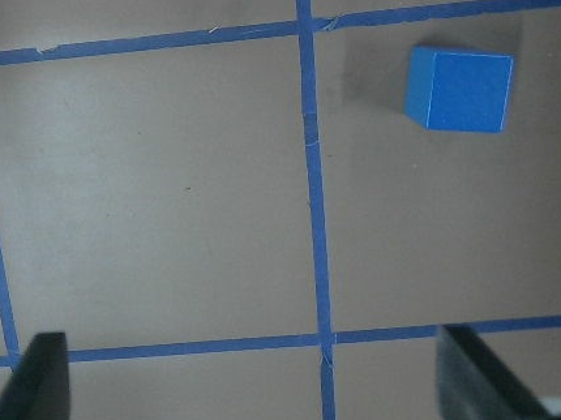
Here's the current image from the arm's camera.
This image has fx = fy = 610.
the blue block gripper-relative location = Right: 14.4 centimetres, then up: 5.6 centimetres, then forward: 22.2 centimetres
